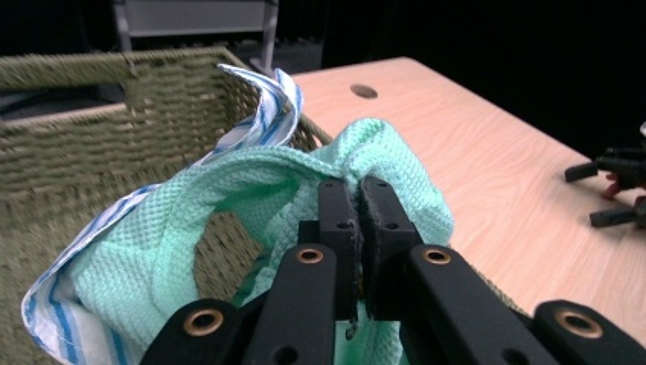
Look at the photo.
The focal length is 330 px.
which one closer to camera, pixel (32, 29) or pixel (604, 158)?
Pixel (604, 158).
Kindly provide the distance between pixel (96, 295) and pixel (370, 53). Roughly is fine.
181 centimetres.
Seen from the camera, which is farther off, pixel (498, 148) or pixel (67, 169)?
Pixel (498, 148).
